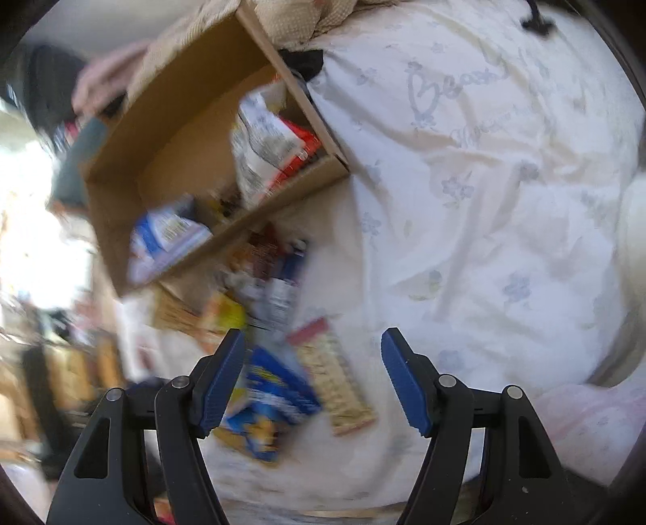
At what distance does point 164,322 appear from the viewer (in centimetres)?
26.8

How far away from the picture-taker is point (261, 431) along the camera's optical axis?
16.7 centimetres

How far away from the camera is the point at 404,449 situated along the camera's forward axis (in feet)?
0.480

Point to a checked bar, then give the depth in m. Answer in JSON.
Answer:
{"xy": [339, 387], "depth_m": 0.174}

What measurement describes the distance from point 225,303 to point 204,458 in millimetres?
232

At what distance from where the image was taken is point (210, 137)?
255 millimetres

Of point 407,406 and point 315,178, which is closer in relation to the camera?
point 407,406

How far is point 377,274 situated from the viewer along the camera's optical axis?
0.610 ft

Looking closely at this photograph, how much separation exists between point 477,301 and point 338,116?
0.739 ft

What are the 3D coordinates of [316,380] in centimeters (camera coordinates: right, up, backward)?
(0.3, -8.8, -18.3)

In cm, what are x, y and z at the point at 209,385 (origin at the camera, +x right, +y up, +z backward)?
(-3.5, -4.0, -7.3)

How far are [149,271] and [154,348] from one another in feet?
0.545

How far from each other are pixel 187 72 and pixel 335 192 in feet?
0.674

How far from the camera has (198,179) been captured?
271 mm

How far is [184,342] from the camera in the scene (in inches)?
10.87

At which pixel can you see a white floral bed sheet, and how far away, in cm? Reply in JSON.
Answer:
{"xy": [484, 201], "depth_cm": 14.9}

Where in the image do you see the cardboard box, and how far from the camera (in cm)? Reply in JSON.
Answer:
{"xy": [169, 133], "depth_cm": 25.7}

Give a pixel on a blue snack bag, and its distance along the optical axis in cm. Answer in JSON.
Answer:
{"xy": [274, 396], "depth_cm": 17.6}

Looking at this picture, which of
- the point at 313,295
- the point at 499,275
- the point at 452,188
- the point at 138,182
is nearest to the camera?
the point at 499,275

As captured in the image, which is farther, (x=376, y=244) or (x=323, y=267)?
(x=323, y=267)

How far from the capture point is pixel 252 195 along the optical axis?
21.1cm
